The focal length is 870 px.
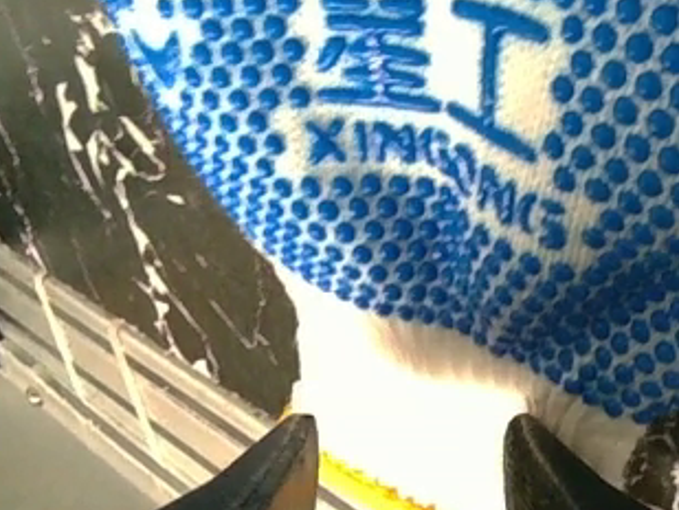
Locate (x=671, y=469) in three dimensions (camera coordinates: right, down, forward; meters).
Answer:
(0.056, 0.036, 0.139)

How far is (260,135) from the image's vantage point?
0.134 m

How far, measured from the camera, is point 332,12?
0.404ft

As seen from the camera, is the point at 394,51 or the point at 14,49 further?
the point at 14,49

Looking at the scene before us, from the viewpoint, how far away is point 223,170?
140 mm

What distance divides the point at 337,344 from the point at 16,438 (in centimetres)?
37.7

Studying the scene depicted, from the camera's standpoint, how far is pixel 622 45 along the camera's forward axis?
9.4 centimetres

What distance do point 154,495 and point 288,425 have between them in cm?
22.8

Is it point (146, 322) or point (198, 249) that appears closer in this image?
point (198, 249)

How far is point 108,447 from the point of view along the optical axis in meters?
0.358

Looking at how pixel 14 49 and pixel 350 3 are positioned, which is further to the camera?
pixel 14 49

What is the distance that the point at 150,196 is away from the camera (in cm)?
23.0

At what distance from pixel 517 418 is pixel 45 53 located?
0.162 meters

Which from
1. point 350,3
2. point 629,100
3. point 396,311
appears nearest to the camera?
point 629,100

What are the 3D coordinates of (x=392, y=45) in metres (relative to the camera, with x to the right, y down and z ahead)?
(0.008, -0.029, 0.122)

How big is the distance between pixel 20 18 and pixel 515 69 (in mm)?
168

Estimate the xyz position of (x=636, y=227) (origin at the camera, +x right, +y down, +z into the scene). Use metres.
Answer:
(0.036, -0.003, 0.101)

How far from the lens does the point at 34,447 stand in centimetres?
46.1

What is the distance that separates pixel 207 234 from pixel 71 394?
0.182 m

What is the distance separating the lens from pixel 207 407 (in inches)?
10.68

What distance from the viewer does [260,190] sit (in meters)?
0.137

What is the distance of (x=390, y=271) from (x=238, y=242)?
77 millimetres

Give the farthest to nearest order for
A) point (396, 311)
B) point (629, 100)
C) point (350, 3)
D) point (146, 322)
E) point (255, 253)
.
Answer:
1. point (146, 322)
2. point (255, 253)
3. point (396, 311)
4. point (350, 3)
5. point (629, 100)
